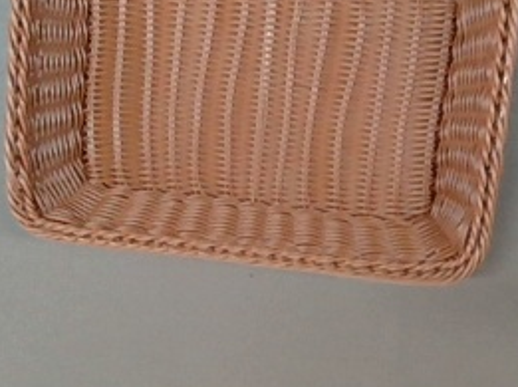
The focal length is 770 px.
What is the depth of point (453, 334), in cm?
60.6
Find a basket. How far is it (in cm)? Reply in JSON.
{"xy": [255, 80], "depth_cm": 58.2}
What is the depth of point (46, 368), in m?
0.622
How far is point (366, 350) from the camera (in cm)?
61.1
